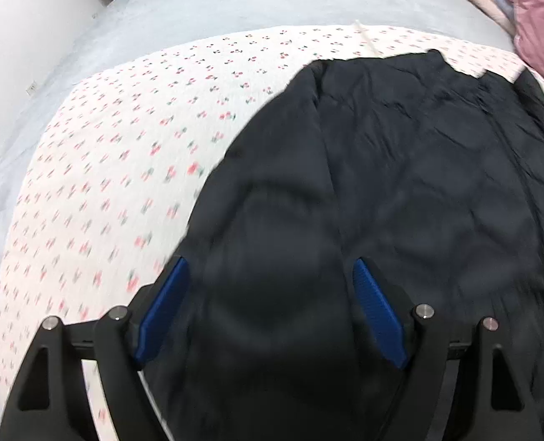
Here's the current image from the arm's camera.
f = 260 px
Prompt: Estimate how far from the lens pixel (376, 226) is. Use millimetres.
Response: ~183 millimetres.

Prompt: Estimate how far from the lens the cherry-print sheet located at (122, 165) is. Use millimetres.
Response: ~259 millimetres.

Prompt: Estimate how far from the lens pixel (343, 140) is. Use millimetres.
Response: ~213 millimetres.

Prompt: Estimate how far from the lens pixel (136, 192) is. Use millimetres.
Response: ~244 millimetres.

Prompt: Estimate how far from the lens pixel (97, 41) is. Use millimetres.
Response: ~457 millimetres.

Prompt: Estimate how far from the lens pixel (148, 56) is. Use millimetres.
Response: ~351 millimetres.

